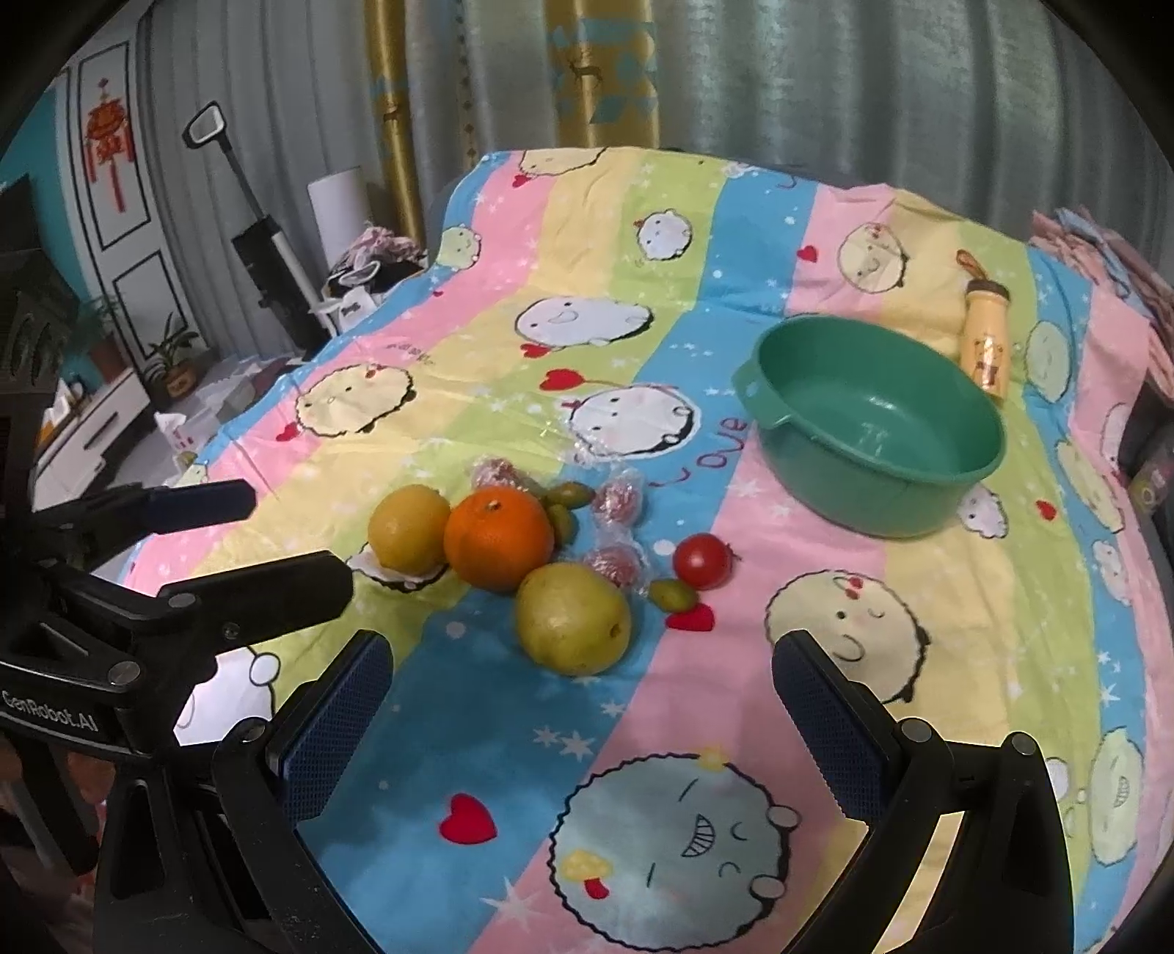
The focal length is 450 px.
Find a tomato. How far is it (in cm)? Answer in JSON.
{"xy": [703, 561], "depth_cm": 24.5}
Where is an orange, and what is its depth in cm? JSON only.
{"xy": [499, 534], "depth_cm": 24.4}
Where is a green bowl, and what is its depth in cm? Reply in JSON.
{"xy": [874, 428], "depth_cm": 33.6}
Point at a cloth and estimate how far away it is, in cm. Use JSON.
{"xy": [507, 806], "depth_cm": 17.4}
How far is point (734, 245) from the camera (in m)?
0.49
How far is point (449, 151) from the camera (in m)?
0.84
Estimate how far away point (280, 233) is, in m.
0.98
